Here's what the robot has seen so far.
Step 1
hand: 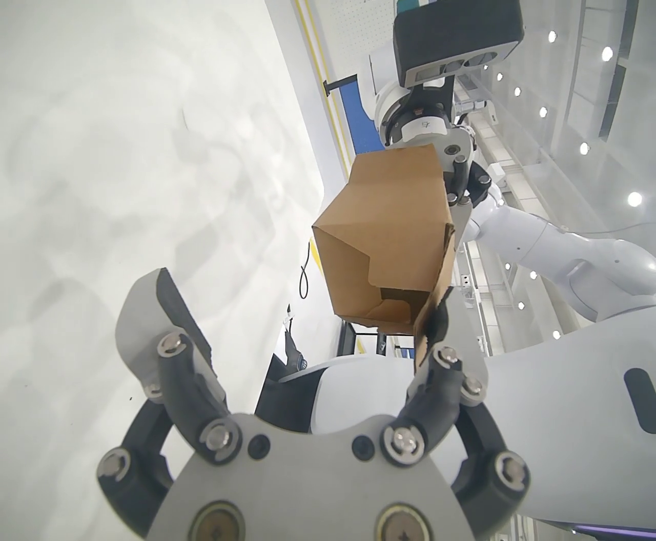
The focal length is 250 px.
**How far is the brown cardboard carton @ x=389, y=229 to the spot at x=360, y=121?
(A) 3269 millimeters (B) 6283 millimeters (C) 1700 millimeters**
(A) 3269 millimeters

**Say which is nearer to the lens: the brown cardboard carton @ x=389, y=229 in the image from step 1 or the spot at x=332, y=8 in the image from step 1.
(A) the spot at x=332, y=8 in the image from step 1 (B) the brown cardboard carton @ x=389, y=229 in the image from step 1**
(B) the brown cardboard carton @ x=389, y=229 in the image from step 1

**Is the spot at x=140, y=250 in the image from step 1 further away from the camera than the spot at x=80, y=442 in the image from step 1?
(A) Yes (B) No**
(A) Yes

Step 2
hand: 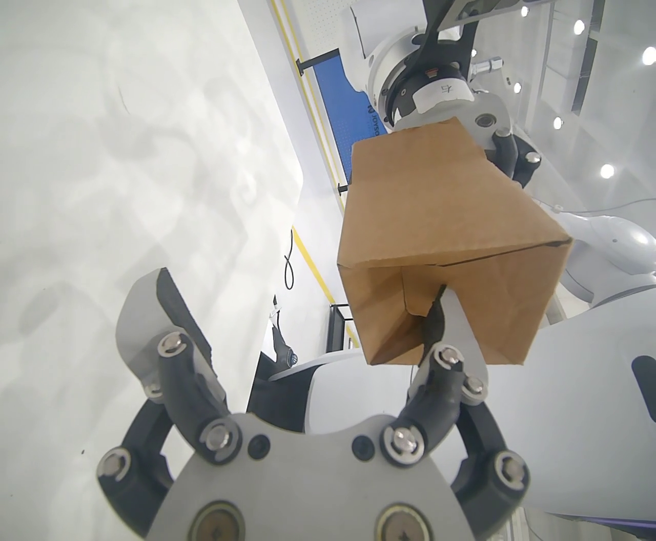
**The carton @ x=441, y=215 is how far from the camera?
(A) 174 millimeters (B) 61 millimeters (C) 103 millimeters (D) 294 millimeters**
(C) 103 millimeters

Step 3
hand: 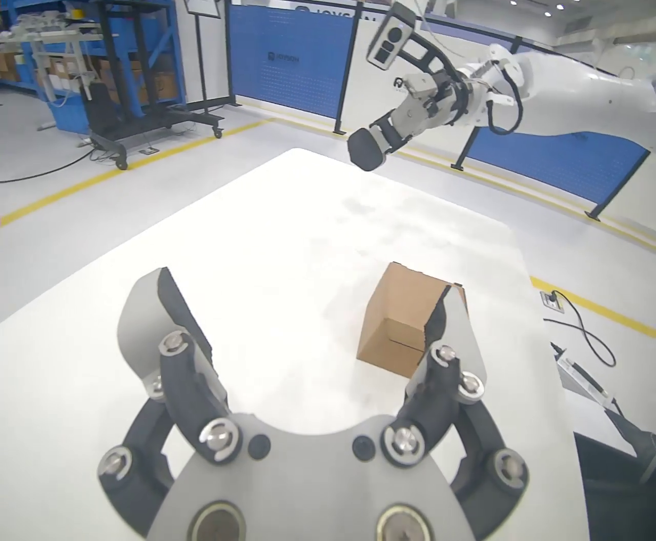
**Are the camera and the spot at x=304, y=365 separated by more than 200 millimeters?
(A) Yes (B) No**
(A) Yes

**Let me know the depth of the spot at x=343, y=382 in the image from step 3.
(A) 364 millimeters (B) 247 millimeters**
(B) 247 millimeters

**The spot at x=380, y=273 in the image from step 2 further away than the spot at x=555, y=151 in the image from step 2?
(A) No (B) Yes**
(A) No

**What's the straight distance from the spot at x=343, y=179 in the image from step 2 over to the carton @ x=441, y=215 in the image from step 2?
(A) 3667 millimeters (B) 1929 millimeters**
(A) 3667 millimeters

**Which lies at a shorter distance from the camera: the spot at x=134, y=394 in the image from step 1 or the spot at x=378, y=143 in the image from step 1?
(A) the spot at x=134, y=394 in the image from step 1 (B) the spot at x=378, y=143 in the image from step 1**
(A) the spot at x=134, y=394 in the image from step 1

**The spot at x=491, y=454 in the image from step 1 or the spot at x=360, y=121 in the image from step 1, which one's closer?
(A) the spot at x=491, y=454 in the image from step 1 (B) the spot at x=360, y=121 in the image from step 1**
(A) the spot at x=491, y=454 in the image from step 1

